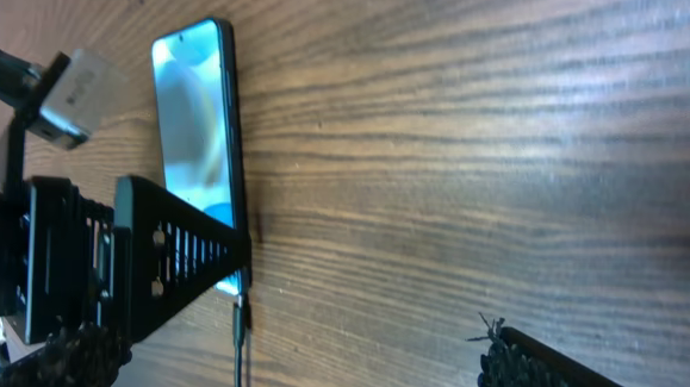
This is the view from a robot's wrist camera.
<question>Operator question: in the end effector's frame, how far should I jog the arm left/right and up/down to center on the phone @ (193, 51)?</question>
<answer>left: 6.4 centimeters / up: 5.9 centimeters</answer>
